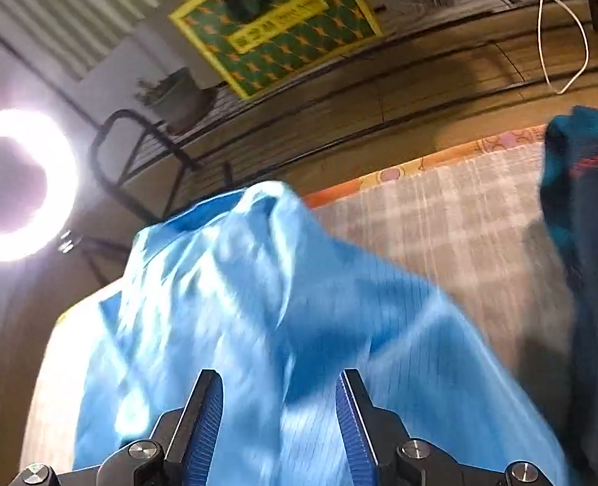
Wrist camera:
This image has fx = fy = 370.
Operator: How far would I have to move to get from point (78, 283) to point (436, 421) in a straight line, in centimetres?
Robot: 157.0 cm
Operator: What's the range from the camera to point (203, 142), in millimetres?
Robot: 1334 mm
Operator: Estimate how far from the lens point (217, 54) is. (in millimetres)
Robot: 685 mm
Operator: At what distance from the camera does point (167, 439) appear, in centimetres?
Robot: 7.6 cm
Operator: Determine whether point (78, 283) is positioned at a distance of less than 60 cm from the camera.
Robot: no
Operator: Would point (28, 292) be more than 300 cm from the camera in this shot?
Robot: no
